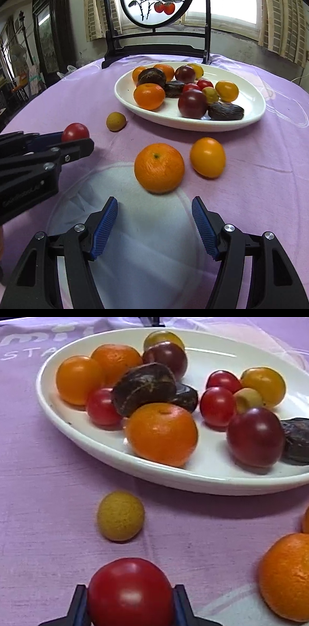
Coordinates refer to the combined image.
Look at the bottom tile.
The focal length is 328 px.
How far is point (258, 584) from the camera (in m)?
0.161
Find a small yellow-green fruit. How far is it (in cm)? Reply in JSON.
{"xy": [120, 516], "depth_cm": 16.5}
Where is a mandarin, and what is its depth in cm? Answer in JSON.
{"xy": [300, 577], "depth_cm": 13.0}
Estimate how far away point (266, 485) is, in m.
0.158
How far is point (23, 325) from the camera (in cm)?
39.1
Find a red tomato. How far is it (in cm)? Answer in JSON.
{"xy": [129, 601], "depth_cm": 10.2}
